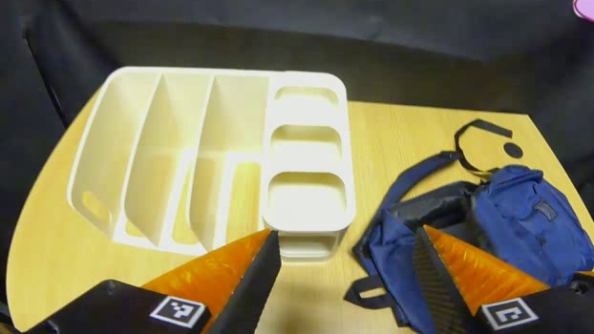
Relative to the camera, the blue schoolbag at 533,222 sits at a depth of 342 mm.
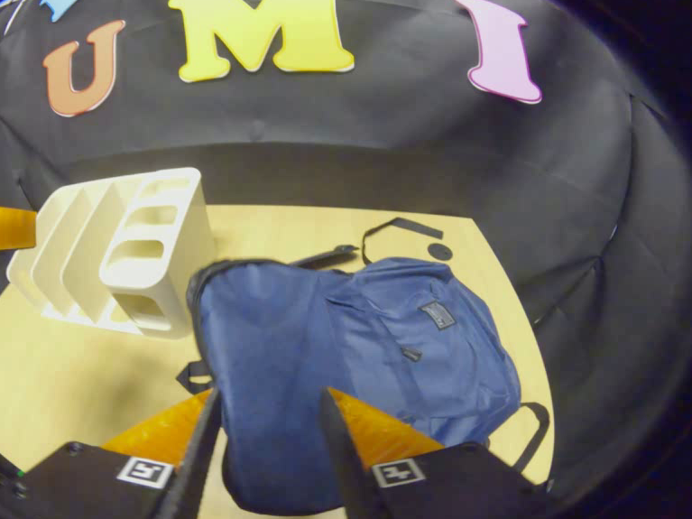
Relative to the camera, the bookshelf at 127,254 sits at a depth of 340 mm.
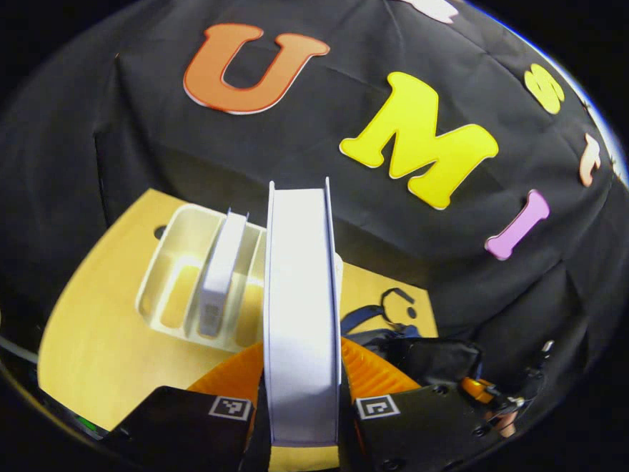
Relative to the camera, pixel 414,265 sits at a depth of 713 mm.
